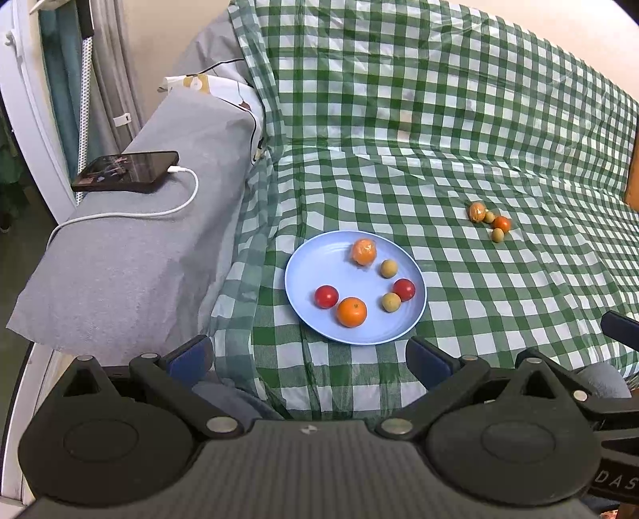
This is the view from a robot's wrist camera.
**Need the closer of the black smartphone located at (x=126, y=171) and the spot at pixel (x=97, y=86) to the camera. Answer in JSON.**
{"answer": "black smartphone located at (x=126, y=171)"}

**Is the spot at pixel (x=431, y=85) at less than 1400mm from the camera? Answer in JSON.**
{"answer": true}

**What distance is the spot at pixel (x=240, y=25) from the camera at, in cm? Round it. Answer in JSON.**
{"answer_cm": 50}

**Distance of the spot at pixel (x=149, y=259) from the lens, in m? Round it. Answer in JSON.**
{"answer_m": 0.27}

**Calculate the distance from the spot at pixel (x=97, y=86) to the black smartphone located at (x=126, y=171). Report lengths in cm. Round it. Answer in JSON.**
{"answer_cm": 58}

